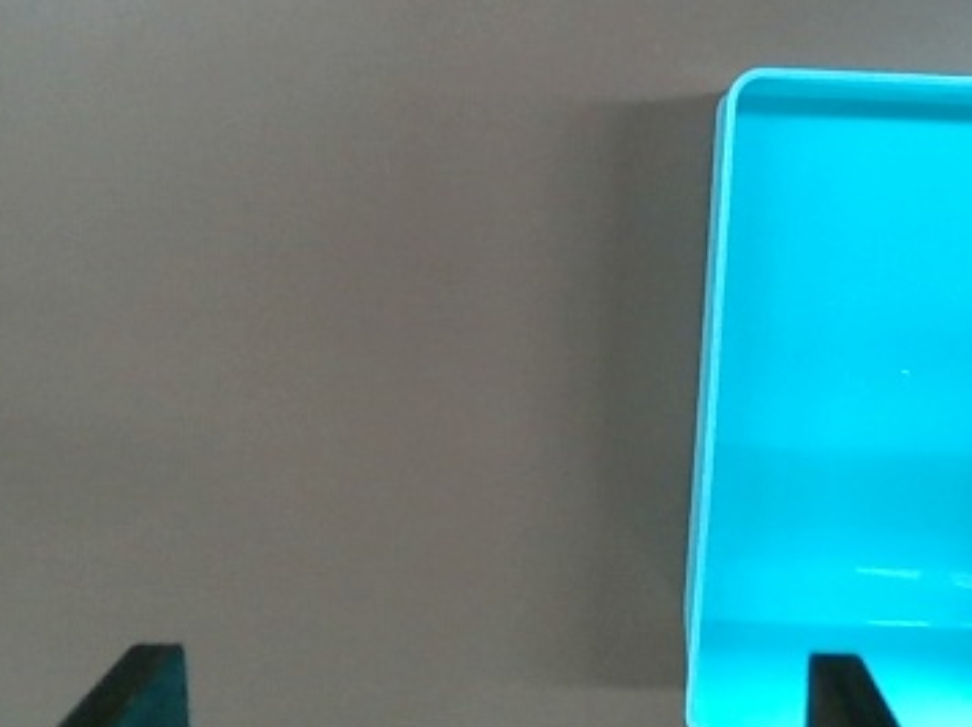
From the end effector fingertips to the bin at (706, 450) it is 328 mm.
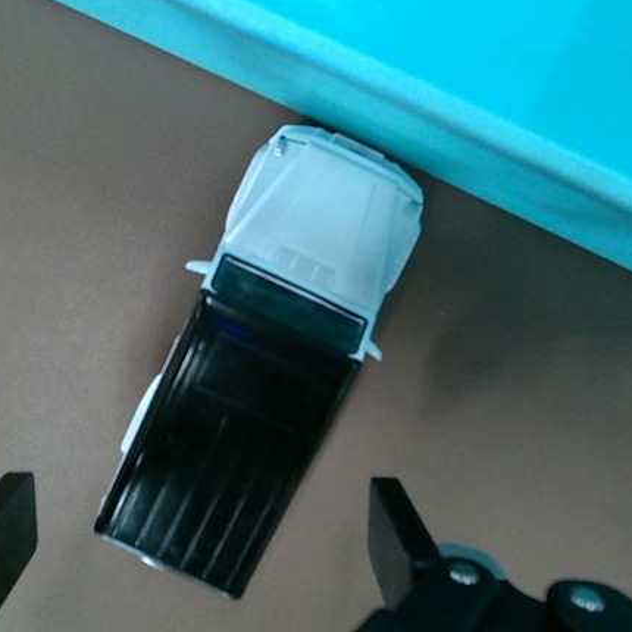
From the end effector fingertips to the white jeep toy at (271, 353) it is 53 mm.
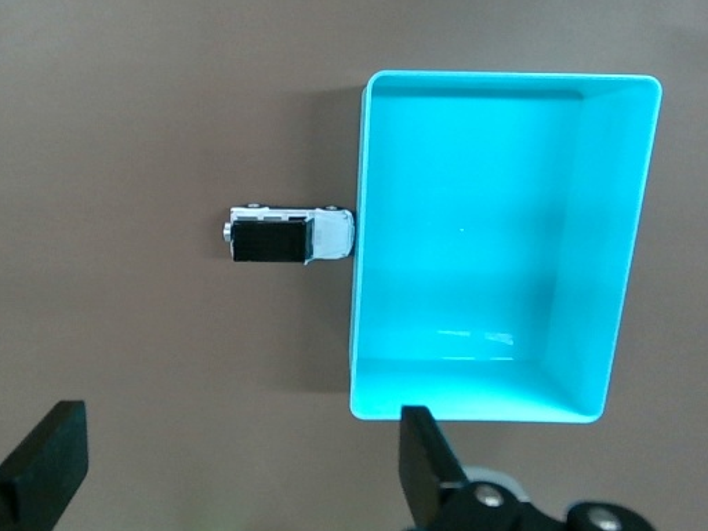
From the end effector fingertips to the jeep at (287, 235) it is 356 mm.
